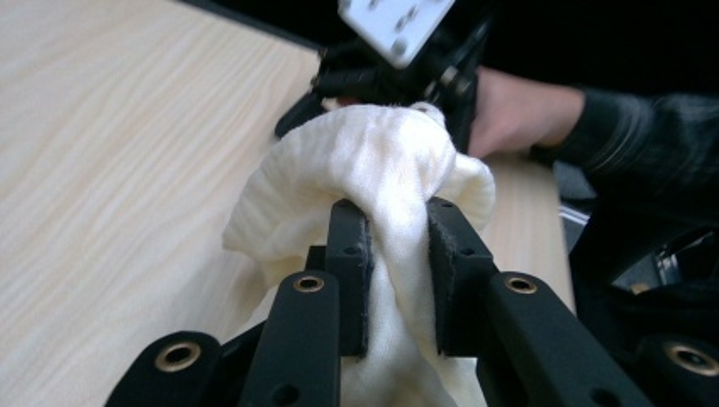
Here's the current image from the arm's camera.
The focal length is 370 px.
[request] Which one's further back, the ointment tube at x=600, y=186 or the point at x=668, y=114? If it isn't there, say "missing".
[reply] missing
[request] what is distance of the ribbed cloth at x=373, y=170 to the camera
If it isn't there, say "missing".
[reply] 0.101 m
